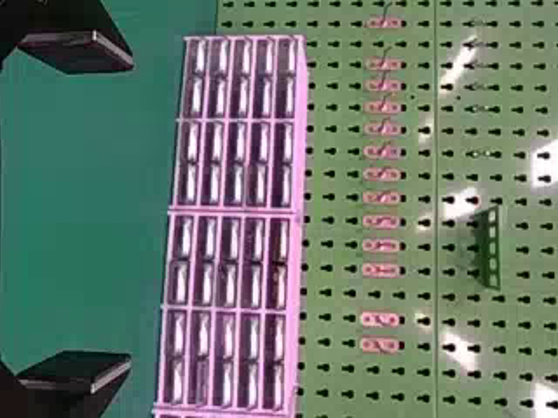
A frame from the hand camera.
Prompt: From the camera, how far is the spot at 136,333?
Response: 584 mm.

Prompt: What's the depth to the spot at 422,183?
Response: 766 mm.

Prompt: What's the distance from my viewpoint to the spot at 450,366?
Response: 705 mm.

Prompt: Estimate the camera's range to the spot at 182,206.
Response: 678 mm.

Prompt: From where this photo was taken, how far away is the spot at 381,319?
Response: 740 mm.

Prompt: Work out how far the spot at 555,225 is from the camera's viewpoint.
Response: 711 mm.

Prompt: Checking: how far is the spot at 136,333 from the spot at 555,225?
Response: 799 mm.

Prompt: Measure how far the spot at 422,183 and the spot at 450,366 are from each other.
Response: 371 mm.

